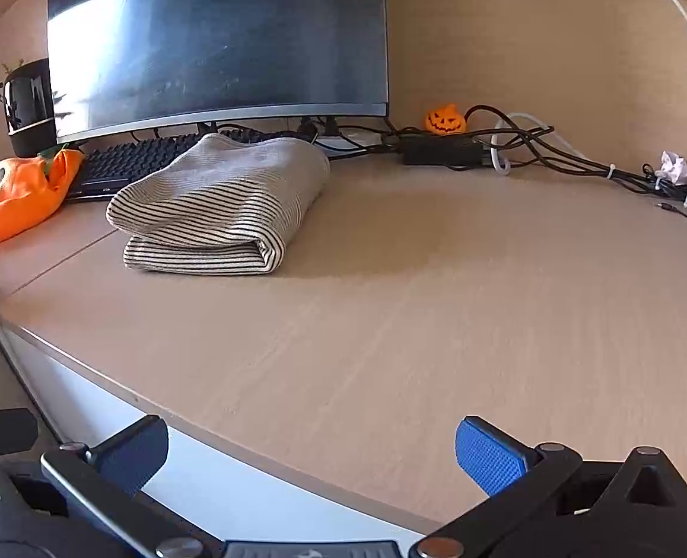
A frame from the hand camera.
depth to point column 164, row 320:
0.291 metres.
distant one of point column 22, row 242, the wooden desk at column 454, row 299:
Point column 22, row 242.
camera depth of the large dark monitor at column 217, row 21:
0.506 metres.
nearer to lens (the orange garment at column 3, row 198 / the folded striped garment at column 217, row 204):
The folded striped garment.
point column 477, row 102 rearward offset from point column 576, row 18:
0.124 metres.
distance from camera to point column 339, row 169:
0.598 metres.
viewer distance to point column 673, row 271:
0.326 metres.
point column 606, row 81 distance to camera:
0.493 metres.
